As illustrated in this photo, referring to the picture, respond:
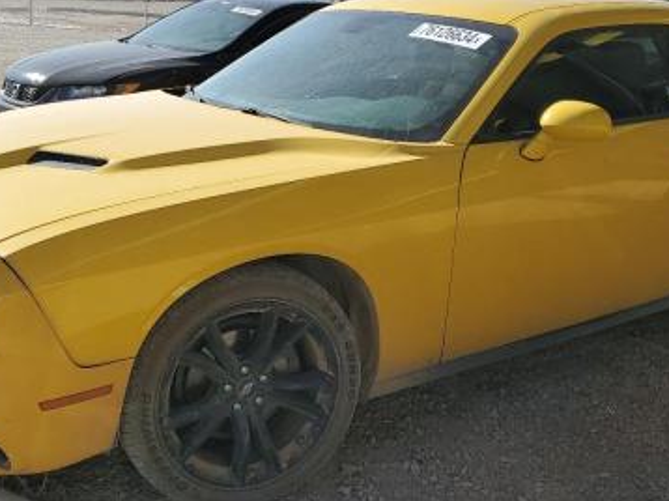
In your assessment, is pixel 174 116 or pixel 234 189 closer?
pixel 234 189

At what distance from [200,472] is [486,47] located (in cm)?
177

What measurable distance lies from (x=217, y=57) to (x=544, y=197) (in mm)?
4935

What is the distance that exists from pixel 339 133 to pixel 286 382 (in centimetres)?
87

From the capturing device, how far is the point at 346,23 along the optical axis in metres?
3.85

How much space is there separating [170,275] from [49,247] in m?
0.32

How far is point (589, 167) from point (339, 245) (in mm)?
1110

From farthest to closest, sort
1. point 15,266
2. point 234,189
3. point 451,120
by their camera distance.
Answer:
point 451,120 → point 234,189 → point 15,266

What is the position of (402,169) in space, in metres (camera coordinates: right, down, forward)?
(0.21, -0.26, 2.82)

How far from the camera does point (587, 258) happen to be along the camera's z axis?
335cm

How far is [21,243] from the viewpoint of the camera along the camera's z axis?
7.23ft

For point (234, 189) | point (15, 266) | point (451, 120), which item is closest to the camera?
point (15, 266)

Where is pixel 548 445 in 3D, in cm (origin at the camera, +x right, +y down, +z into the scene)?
(76, 69, 320)

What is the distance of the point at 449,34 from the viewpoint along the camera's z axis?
340 centimetres

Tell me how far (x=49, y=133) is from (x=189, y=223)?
909 millimetres

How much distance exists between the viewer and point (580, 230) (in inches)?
129

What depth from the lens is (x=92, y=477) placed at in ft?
9.38

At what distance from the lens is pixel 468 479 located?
2974 mm

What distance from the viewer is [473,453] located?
123 inches

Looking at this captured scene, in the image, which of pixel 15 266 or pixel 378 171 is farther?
pixel 378 171

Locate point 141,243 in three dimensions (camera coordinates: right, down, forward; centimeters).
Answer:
(-50, -2, 233)

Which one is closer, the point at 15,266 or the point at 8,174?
the point at 15,266

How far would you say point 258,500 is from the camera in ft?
8.92
